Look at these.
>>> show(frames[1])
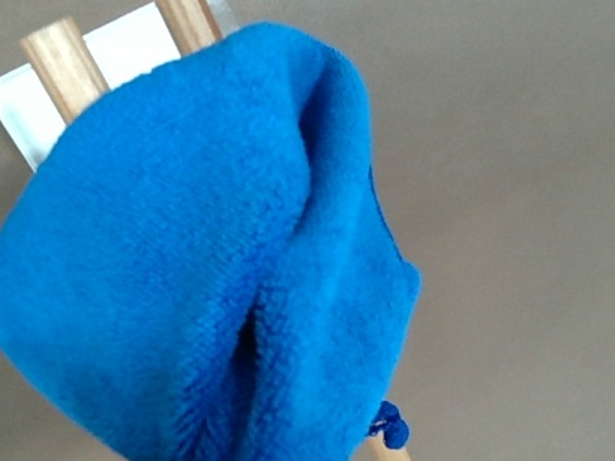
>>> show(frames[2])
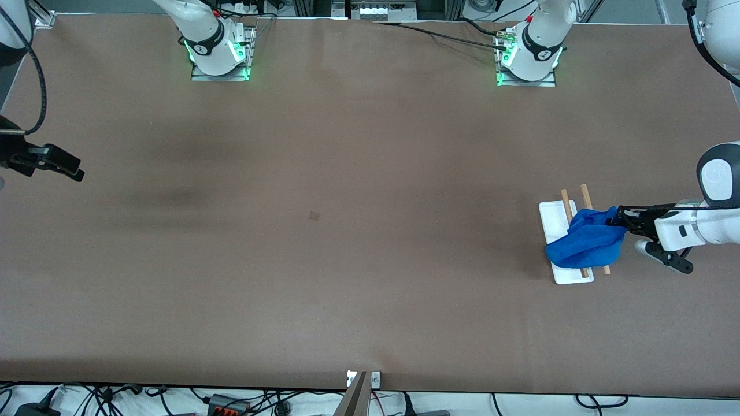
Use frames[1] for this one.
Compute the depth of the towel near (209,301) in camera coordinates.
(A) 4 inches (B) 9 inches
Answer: A
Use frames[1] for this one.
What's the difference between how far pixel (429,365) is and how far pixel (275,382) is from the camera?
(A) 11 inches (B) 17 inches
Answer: A
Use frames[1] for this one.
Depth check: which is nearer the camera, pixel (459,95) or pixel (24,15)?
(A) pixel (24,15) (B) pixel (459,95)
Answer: A
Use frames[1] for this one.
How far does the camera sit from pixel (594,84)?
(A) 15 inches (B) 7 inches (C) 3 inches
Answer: A
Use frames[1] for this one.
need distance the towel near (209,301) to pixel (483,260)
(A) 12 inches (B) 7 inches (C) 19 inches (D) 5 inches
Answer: A
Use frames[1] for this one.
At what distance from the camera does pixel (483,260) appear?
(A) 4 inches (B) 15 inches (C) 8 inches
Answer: B
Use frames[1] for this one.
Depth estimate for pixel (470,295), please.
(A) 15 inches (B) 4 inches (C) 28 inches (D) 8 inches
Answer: A
